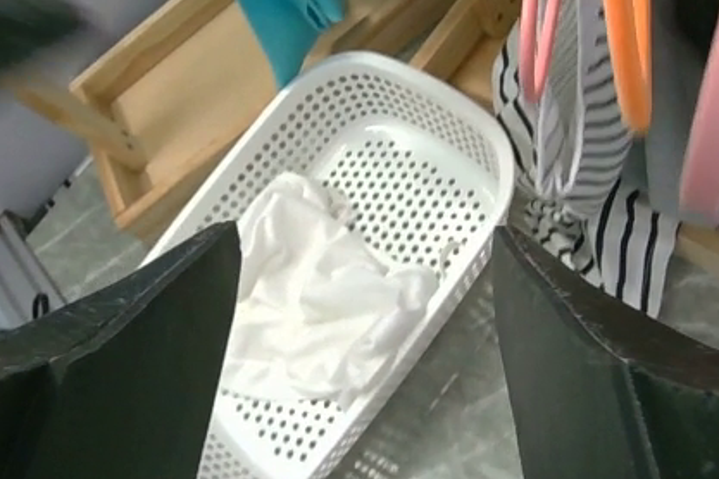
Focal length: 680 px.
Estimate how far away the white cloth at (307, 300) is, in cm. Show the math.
Real span: about 16.6 cm
Endpoints: (237, 392), (358, 235)
Span in pixels = sqrt((358 - 237)^2 + (392 - 235)^2) = 198 px
Depth = focal length * real span / span in pixels = 680 * 16.6 / 198 = 57.0 cm
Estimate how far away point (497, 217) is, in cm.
46.7
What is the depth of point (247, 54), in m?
0.764
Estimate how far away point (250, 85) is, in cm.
73.9
